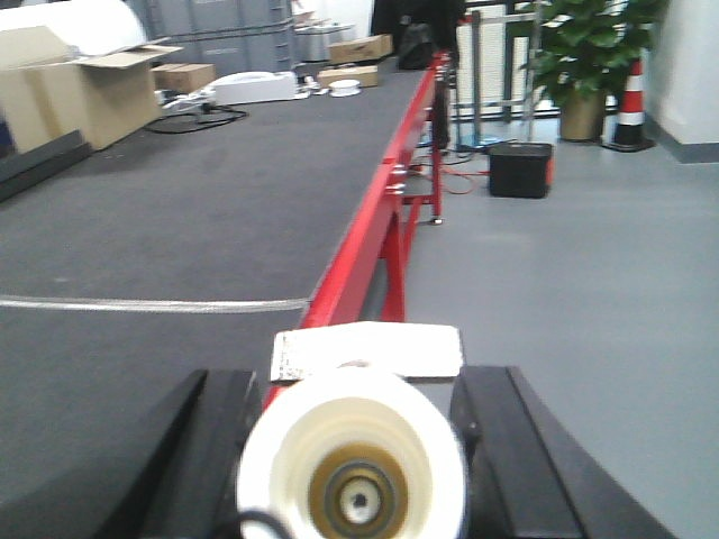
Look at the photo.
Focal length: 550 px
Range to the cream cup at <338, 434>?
about 111 mm
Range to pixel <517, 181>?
about 2950 mm
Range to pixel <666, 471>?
about 1371 mm
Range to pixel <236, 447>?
about 97 mm
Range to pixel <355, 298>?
about 910 mm
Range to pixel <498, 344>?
about 1886 mm
